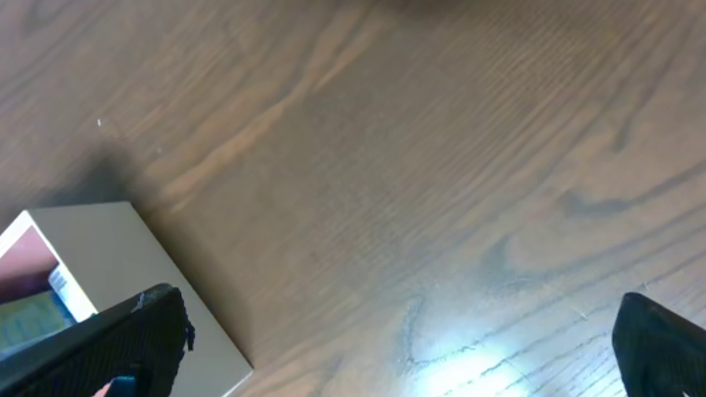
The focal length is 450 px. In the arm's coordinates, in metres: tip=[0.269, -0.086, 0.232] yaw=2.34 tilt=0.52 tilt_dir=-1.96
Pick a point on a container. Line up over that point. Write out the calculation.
Container: at (110, 260)
Where the gripper would land: (469, 224)
Error right in the image ≈ -0.265 m
Error up in the image ≈ -0.029 m
Image right, in the arm's axes = (cos(yaw), sin(yaw)) = (cos(2.34), sin(2.34)) = (-0.696, 0.718)
Image up, in the arm's axes = (-sin(yaw), cos(yaw)) = (-0.718, -0.696)
Move = error right × image right + error up × image up = -0.265 × (-0.696, 0.718) + (-0.029) × (-0.718, -0.696) = (0.205, -0.170) m
New position = tip + move = (0.269, -0.086) + (0.205, -0.170) = (0.474, -0.256) m
Distance to move = √(0.205² + (-0.170)²) = 0.266 m
Lined up before the move (within 0.02 m)? 0.266 ≥ 0.02, so no
